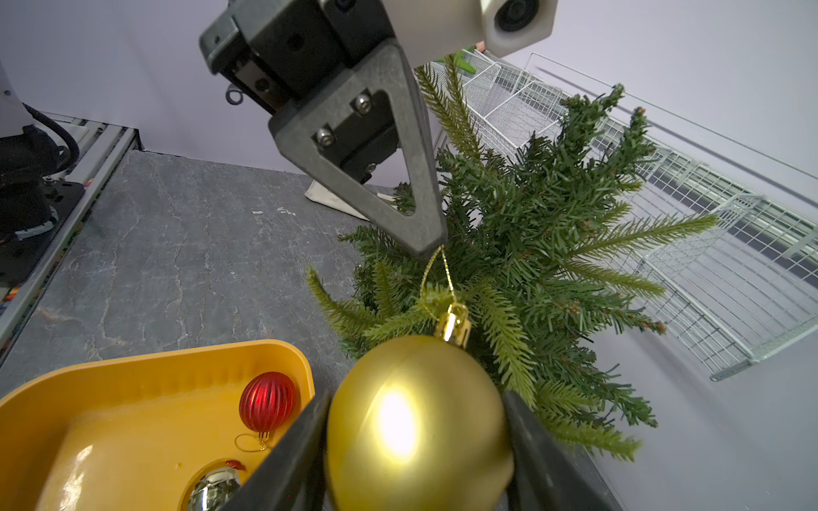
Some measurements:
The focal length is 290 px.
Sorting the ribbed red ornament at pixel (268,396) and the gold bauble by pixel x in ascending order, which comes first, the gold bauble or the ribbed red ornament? the ribbed red ornament
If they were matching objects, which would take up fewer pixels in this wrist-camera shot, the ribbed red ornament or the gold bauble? the ribbed red ornament
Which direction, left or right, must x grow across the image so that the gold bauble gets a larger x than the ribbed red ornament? right
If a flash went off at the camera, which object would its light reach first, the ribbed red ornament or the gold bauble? the gold bauble
